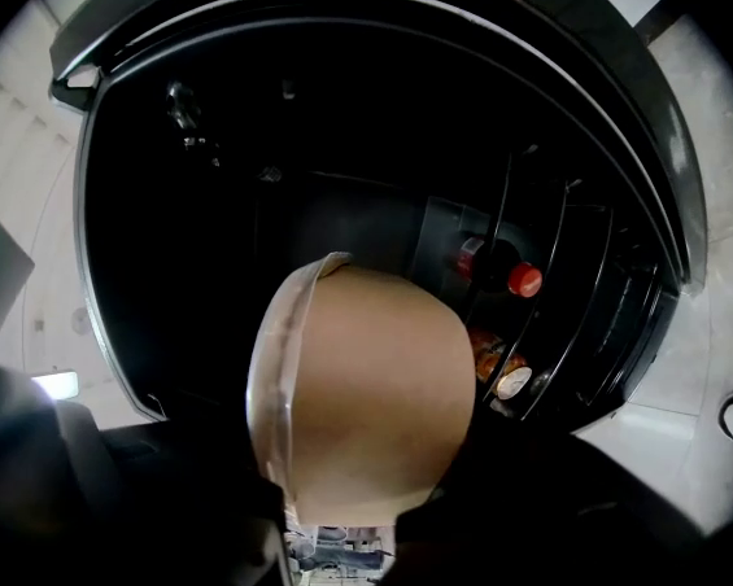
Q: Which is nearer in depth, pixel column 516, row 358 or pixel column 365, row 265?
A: pixel column 516, row 358
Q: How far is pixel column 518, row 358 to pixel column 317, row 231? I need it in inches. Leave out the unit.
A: 16.4
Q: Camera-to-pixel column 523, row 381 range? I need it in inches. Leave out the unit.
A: 9.0
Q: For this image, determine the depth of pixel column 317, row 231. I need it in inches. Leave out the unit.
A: 15.6
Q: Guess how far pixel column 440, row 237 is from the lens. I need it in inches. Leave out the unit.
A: 14.7
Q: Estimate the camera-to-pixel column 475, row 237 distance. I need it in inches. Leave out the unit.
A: 8.6
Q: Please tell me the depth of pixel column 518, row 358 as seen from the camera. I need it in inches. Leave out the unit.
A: 9.2
